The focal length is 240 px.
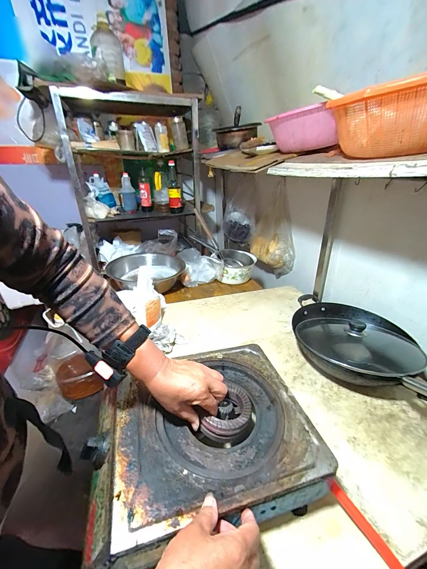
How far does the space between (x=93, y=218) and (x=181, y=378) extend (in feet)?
3.959

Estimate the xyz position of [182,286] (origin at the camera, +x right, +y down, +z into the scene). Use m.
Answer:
(-0.137, 0.011, 1.096)

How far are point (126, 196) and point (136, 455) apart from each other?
1370 mm

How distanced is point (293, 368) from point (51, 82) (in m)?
1.478

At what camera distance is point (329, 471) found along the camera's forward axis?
1.193 ft

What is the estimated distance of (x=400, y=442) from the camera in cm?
51.0

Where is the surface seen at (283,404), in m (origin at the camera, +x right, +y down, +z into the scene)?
(0.132, 0.226, 0.458)

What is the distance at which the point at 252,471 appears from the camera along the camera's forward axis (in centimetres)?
36.1

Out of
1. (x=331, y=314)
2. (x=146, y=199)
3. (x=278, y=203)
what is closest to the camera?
(x=331, y=314)

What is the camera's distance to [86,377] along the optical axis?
1.403m

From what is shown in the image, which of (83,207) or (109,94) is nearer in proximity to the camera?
(109,94)

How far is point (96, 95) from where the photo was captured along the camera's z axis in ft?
3.615

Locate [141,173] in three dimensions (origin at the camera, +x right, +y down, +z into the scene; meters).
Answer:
(-0.407, -0.631, 1.389)

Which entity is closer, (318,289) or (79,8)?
(318,289)

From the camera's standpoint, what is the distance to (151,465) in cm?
36.0

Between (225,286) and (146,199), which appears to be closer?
(225,286)

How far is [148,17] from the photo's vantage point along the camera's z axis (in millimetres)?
1424

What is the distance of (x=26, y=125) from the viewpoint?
4.504 ft

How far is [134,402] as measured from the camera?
17.68 inches

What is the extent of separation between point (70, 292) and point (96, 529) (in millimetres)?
319

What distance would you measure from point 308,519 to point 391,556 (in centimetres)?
11.3

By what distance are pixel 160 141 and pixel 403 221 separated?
1.215 meters

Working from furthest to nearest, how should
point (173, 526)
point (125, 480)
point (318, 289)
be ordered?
point (318, 289) → point (125, 480) → point (173, 526)
